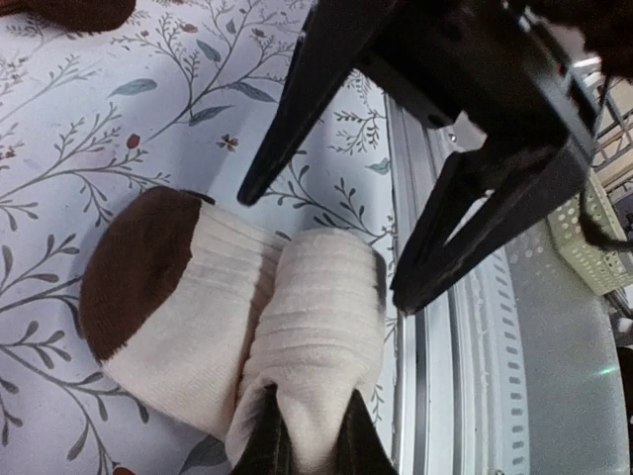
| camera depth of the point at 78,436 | 2.7 in |
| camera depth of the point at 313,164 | 6.9 in |
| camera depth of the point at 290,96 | 3.1 in |
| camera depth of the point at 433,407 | 5.6 in |
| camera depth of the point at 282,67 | 8.1 in |
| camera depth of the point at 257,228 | 5.1 in |
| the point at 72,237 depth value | 3.8 in |
